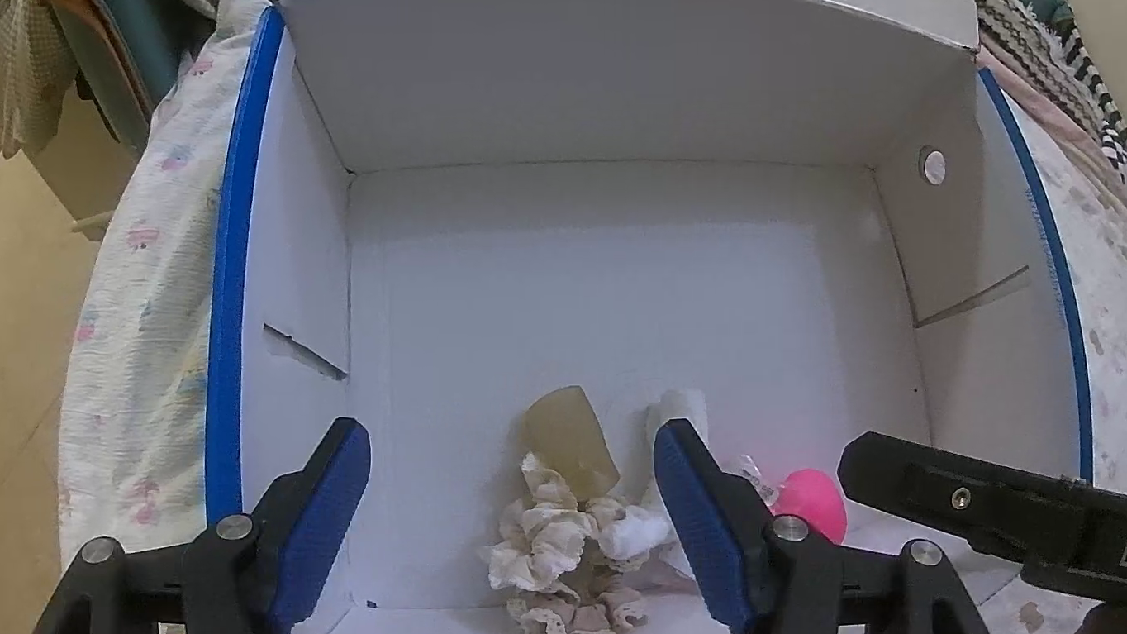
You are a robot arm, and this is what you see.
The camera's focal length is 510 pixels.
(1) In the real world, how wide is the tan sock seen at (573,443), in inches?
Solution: 1.1 in
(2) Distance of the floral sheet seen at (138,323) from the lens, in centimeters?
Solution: About 23.4 cm.
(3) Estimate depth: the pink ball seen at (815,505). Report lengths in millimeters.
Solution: Its depth is about 171 mm.
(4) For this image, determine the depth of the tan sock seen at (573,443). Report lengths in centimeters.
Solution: Its depth is about 19.4 cm.
